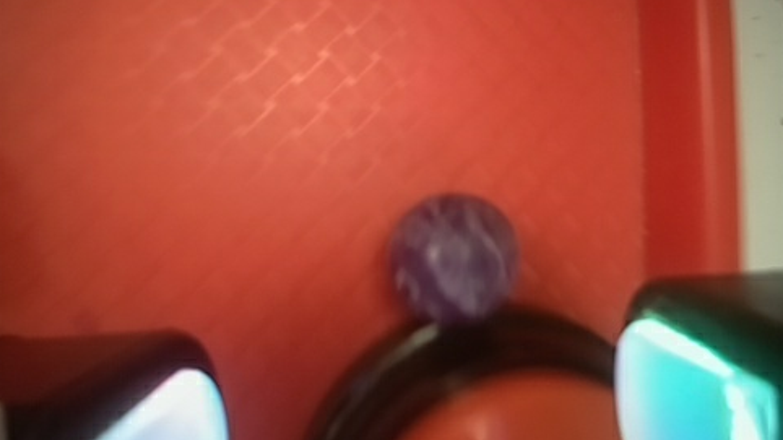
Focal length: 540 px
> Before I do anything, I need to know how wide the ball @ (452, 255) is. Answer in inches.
It's about 1.0 inches across.
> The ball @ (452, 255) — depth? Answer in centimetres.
9.9 centimetres, roughly.
